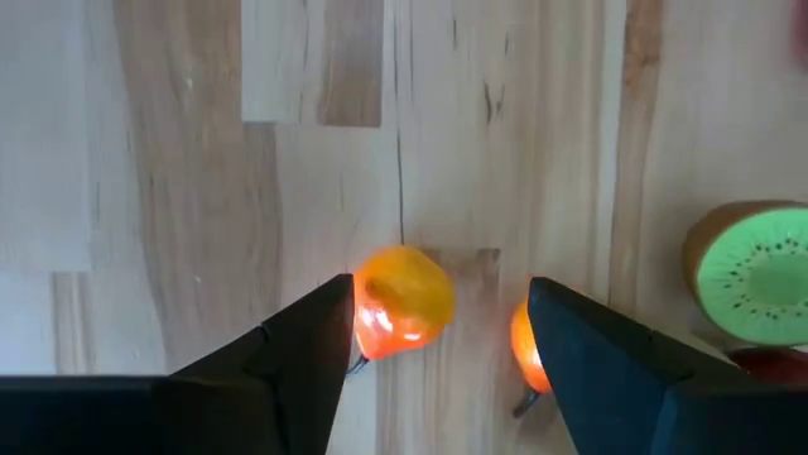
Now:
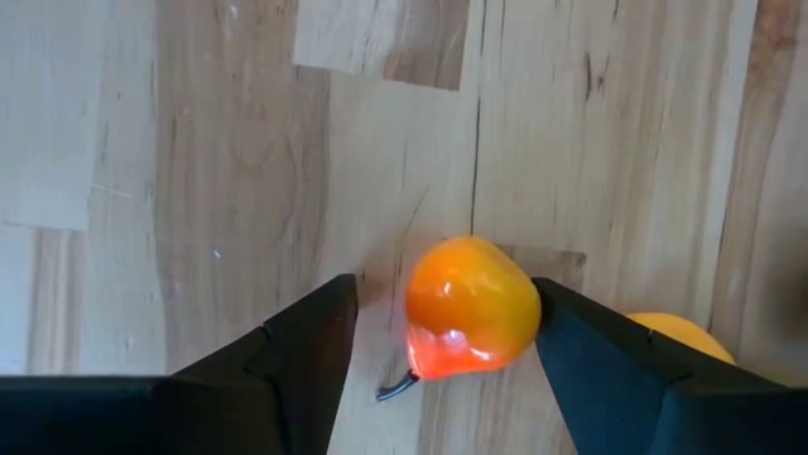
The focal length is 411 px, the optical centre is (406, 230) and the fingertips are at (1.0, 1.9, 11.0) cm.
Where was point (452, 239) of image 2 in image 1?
[386, 250]
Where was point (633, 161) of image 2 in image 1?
[532, 169]
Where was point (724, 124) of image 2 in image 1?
[606, 133]
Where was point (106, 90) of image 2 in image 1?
[93, 157]
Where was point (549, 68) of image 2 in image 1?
[455, 100]
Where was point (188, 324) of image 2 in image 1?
[181, 336]
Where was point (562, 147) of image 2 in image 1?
[471, 164]
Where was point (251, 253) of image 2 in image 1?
[226, 276]
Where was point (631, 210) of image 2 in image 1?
[534, 210]
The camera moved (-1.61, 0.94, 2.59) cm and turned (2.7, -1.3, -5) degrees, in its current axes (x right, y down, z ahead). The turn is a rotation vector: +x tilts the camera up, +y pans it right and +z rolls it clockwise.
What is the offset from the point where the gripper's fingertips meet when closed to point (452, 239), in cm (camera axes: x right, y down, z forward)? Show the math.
In image 1: (386, 250)
Lens distortion: small
Without the rotation = (386, 250) rotated by (-2.7, 1.3, 5) degrees = (393, 268)
Parallax in x = 393 - 452 = -59 px
Pixels from centre = 393 - 406 = -13 px
Depth = (focal length × move right - pixels from centre × move ahead) / parallax = (411 × (-1.61) - (-13) × 2.59) / (-59) = (-661.71 - (-33.67)) / (-59) = -628.04 / (-59) = 10.6 cm
Right of the camera = (x - centre x) × depth / focal length = (452 - 406) × 10.6 / 411 = 1.2 cm
Down from the camera = (y - centre y) × depth / focal length = (239 - 230) × 10.6 / 411 = 0.2 cm
From the fingertips = (right, down, depth) - fingertips = (1.2, 0.2, 10.6) - (1.0, 1.9, 11.0) = (0.2, -1.7, -0.4) cm
Between the fingers? maybe
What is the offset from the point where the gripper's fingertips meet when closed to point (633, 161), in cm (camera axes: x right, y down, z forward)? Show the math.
In image 1: (532, 169)
Lens distortion: small
Without the rotation = (532, 169) rotated by (-2.7, 1.3, 5) degrees = (546, 200)
Parallax in x = 546 - 633 = -87 px
Pixels from centre = 546 - 406 = 140 px
Depth = (focal length × move right - pixels from centre × move ahead) / parallax = (411 × (-1.61) - 140 × 2.59) / (-87) = (-661.71 - 362.6) / (-87) = -1024.31 / (-87) = 11.8 cm
Right of the camera = (x - centre x) × depth / focal length = (633 - 406) × 11.8 / 411 = 6.5 cm
Down from the camera = (y - centre y) × depth / focal length = (161 - 230) × 11.8 / 411 = -2.0 cm
From the fingertips = (right, down, depth) - fingertips = (6.5, -2.0, 11.8) - (1.0, 1.9, 11.0) = (5.5, -3.9, 0.8) cm
Between the fingers? no
